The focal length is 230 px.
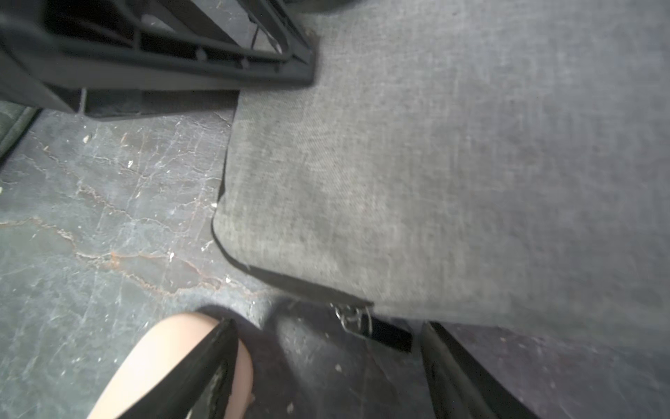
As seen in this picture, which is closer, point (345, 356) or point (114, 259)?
point (345, 356)

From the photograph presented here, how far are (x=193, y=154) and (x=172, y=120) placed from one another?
0.105ft

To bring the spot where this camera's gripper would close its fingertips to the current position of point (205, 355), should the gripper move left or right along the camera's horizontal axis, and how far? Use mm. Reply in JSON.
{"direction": "left", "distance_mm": 41}

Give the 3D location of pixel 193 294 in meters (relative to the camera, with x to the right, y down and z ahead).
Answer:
(-0.070, 0.043, 0.121)

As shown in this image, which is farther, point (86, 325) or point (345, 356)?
point (86, 325)

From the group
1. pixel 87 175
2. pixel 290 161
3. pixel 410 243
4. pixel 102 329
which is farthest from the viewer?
pixel 87 175

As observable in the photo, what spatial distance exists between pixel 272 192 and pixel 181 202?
0.235 feet

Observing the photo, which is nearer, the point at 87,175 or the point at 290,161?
the point at 290,161

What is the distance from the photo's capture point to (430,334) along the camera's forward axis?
0.087 meters

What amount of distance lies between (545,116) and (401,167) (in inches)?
2.00

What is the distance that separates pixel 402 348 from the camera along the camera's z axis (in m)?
0.099

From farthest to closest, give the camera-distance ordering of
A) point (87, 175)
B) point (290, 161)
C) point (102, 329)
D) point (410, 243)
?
point (87, 175), point (102, 329), point (290, 161), point (410, 243)

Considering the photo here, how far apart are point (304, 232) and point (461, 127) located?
0.231 feet

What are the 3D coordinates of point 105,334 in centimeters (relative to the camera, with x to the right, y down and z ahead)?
(-11.8, 6.3, 12.3)

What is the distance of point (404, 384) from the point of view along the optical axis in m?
0.096

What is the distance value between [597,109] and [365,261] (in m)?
0.092

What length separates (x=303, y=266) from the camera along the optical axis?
91mm

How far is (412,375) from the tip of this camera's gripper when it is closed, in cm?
3.6

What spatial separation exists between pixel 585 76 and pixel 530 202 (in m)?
0.048

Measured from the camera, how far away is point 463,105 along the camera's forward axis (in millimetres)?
90

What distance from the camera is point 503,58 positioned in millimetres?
90

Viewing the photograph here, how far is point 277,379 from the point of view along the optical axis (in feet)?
0.342

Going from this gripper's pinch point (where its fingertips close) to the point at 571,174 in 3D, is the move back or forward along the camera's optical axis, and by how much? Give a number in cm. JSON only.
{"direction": "back", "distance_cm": 1.9}

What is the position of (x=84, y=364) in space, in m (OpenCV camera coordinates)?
(-0.127, 0.076, 0.121)

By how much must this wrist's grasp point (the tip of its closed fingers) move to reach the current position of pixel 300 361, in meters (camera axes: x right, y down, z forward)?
(-0.014, 0.014, 0.009)

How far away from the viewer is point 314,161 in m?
0.101

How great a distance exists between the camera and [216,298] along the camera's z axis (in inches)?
4.68
